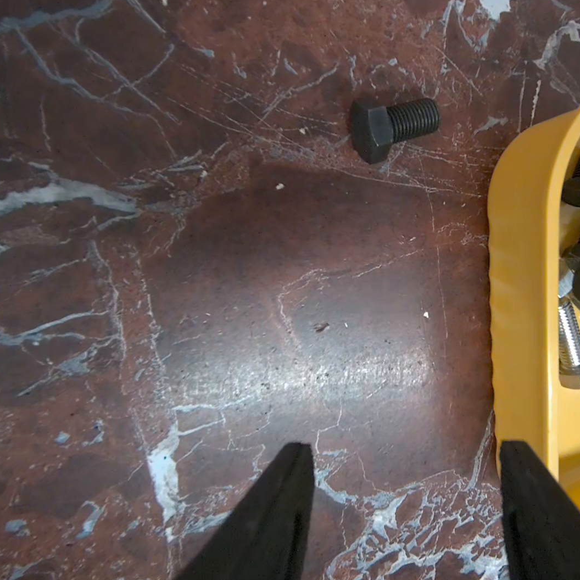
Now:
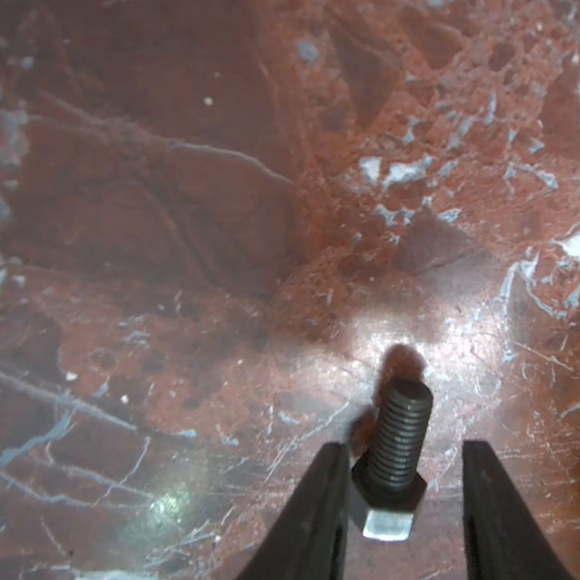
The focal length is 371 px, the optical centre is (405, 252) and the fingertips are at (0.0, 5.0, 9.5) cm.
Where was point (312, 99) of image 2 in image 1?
out of view
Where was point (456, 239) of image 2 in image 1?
out of view
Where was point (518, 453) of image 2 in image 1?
[445, 158]
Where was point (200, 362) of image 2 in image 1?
out of view
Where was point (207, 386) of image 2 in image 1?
[235, 15]
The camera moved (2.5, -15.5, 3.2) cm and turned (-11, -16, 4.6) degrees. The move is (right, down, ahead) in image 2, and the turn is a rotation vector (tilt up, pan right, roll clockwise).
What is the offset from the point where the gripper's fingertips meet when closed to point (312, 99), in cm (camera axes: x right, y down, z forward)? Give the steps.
Match in image 1: out of view, so can't triangulate
Depth by eye ≈ 9.3 cm
Right of the camera ≈ -2.3 cm
Down from the camera ≈ -3.6 cm
Offset = (right, down, depth) - fingertips = (-2.3, -3.6, 9.3) - (0.0, 5.0, 9.5) = (-2.3, -8.6, -0.2) cm
Between the fingers? no
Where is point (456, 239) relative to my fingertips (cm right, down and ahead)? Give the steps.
Match in image 1: out of view, so can't triangulate
Depth by eye ≈ 10.9 cm
Right of the camera = (x - centre x) · depth / focal length = (456 - 405) · 10.9 / 371 = 1.5 cm
Down from the camera = (y - centre y) · depth / focal length = (239 - 252) · 10.9 / 371 = -0.4 cm
Offset = (right, down, depth) - fingertips = (1.5, -0.4, 10.9) - (0.0, 5.0, 9.5) = (1.5, -5.4, 1.4) cm
Between the fingers? no
